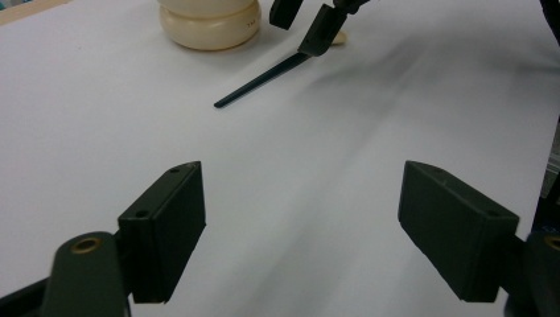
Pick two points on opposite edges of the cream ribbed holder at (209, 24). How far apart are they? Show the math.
True size: about 9.4 cm
Edges: (161, 25), (259, 25)
Apparent size = 259 - 161 = 98 px
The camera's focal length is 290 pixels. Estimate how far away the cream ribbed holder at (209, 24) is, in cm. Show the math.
Distance from the camera = focal length * true size / apparent size = 290 * 9.4 / 98 = 27.8 cm
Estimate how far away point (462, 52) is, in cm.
29.9
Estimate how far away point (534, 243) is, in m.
0.061
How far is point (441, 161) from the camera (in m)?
0.207
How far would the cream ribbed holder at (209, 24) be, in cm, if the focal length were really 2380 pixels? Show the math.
Distance from the camera = focal length * true size / apparent size = 2380 * 9.4 / 98 = 228.3 cm
